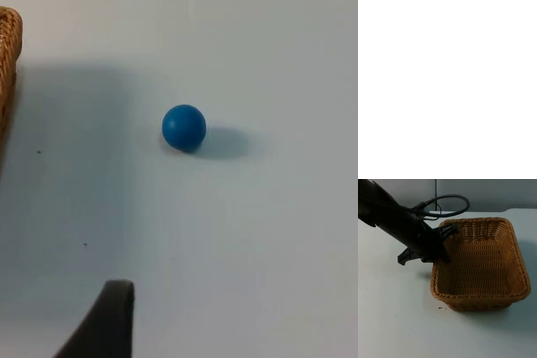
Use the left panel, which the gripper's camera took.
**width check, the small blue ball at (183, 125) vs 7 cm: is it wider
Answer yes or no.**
No

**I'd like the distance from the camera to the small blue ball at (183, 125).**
48.9 cm

